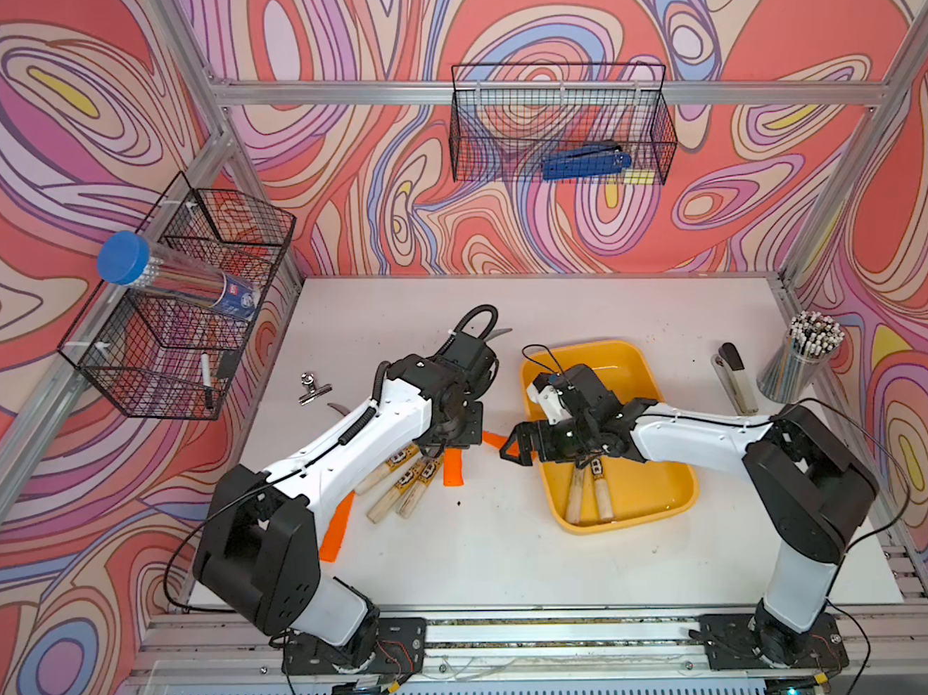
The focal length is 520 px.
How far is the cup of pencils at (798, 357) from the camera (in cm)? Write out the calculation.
Real size ≈ 20.2 cm
Opposite edges: (766, 399), (829, 315)
Size in pixels = √((829 − 766)² + (399 − 315)²) = 105 px
Depth = focal length × real size / size in pixels = 520 × 20.2 / 105 = 100.0 cm
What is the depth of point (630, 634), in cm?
77.7
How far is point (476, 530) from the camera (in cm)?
87.2
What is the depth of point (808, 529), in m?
0.48
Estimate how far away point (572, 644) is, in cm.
76.2
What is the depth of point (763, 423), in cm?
52.8
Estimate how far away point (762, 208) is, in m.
1.13
